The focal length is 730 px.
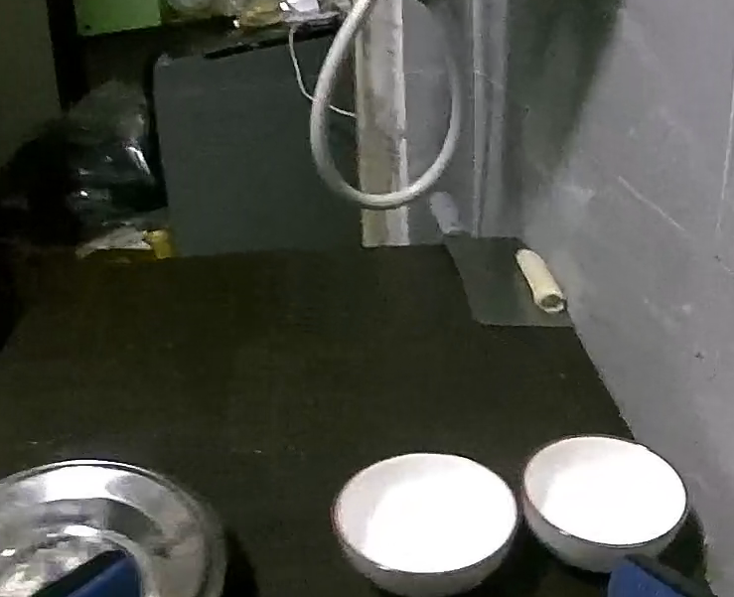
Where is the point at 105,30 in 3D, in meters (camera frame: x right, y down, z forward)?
(-0.754, -0.794, 1.957)

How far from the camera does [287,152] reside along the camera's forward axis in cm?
133.4

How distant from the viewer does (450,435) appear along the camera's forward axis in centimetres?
45.6

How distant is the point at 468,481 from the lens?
0.361 m

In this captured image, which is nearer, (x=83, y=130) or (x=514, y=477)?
(x=514, y=477)

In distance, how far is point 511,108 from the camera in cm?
75.2

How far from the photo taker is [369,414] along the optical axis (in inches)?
18.93

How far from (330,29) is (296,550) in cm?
113.2

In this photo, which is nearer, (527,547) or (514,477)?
(527,547)

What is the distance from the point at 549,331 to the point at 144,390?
0.314m

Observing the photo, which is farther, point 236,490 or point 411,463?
point 236,490

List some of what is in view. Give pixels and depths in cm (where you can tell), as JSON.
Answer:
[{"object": "counter", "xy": [286, 368], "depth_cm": 53.9}, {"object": "steel plate", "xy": [67, 558]}]

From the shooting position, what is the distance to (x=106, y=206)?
1847 millimetres

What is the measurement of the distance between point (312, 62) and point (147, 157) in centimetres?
79.5

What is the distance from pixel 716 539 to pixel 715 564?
14 mm

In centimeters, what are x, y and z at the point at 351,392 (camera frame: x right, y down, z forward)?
(-1.1, 6.5, 50.5)

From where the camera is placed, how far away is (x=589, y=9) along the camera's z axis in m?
0.494

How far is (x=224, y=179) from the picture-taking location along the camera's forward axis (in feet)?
4.437
